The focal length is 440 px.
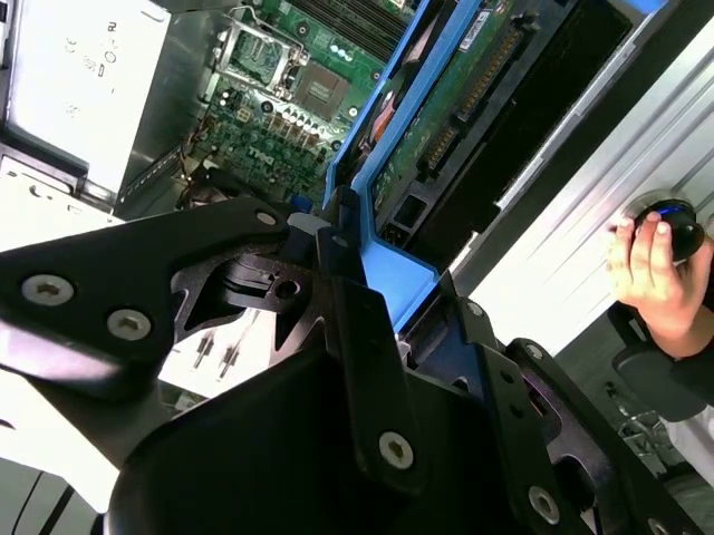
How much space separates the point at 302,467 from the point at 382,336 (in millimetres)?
31

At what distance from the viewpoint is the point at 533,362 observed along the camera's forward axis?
11.6 cm

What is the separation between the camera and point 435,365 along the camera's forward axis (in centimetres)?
12.0

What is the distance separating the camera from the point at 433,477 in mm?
71

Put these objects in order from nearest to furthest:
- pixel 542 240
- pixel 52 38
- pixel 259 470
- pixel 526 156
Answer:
pixel 259 470, pixel 526 156, pixel 52 38, pixel 542 240

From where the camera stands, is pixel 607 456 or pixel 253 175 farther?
pixel 253 175

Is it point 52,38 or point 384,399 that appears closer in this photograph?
point 384,399

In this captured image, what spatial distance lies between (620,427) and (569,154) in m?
1.824

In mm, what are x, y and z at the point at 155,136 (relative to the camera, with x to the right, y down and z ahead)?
(-151, -98, 332)

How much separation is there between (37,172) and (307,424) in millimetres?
312

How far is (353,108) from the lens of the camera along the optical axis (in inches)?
16.13

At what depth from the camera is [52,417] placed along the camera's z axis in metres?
0.063

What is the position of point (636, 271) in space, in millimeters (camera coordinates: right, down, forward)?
(298, 7, 465)

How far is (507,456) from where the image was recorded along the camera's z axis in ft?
0.247

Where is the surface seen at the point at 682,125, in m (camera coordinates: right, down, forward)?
(0.322, -0.138, 0.430)

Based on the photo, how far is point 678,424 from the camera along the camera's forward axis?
1036 mm

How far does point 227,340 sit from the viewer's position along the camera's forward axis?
1.903ft

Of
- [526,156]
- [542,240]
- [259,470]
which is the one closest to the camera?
[259,470]

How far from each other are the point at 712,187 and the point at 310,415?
55.8 centimetres

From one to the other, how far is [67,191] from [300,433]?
0.304m

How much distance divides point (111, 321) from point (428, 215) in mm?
95

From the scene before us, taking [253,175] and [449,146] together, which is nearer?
[449,146]

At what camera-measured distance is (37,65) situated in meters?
0.266
